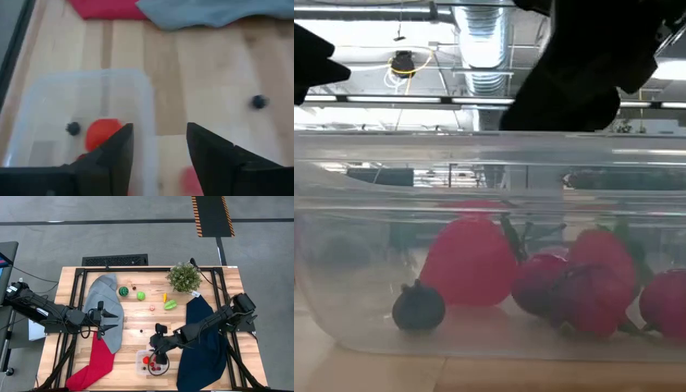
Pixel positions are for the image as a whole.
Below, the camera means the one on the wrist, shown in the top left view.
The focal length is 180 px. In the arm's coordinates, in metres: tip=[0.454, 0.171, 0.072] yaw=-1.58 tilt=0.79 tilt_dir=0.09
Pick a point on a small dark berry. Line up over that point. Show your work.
Small dark berry: at (259, 101)
Where the gripper would land: (161, 150)
Offset right in the picture ≈ 0.106 m
Offset up in the picture ≈ 0.049 m
Picture right, in the arm's axes = (cos(yaw), sin(yaw)) = (cos(-1.58), sin(-1.58)) = (-0.009, -1.000)
Picture up, in the arm's axes = (-sin(yaw), cos(yaw)) = (1.000, -0.009)
Move = offset right × picture right + offset up × picture up = 0.106 × (-0.009, -1.000) + 0.049 × (1.000, -0.009) = (0.048, -0.106) m
Target = tip + move = (0.454, 0.171) + (0.048, -0.106) = (0.502, 0.065) m
Length of the move = √(0.048² + (-0.106)²) = 0.116 m
Already lined up (within 0.02 m)? 0.116 ≥ 0.02, so no
